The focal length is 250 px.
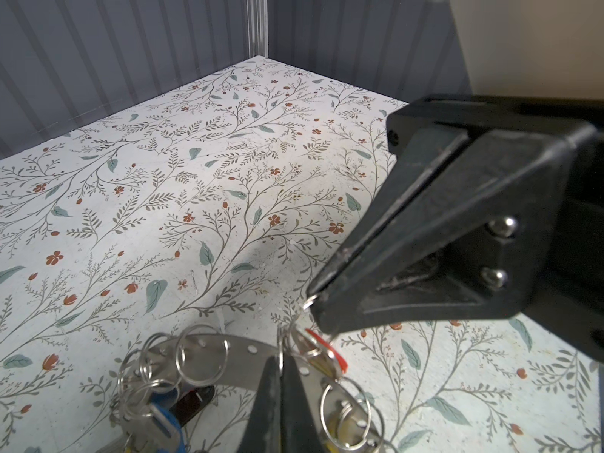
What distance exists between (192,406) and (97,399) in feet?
0.254

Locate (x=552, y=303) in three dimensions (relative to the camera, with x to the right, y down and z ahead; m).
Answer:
(0.086, 0.025, 0.096)

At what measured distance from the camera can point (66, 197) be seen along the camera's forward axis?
0.304 meters

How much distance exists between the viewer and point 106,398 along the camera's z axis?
7.21 inches

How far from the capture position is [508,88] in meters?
0.098

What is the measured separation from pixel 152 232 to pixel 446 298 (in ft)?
0.963

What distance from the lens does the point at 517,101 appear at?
9.6cm

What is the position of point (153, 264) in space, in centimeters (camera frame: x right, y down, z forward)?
(-15.9, 3.7, 25.8)

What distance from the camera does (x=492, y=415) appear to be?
0.208m

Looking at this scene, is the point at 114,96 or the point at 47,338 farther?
the point at 114,96

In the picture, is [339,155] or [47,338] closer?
[47,338]

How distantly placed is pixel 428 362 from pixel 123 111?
57.9 cm

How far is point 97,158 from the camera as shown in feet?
1.173

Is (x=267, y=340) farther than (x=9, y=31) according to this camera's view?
No

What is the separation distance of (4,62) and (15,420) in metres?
0.440

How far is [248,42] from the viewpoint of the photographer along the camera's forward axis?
2.233ft

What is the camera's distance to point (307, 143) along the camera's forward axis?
42.5 centimetres

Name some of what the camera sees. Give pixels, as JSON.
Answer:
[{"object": "small wire ring", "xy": [310, 302]}, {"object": "keys", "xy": [330, 351]}, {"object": "keyring", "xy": [215, 361]}]
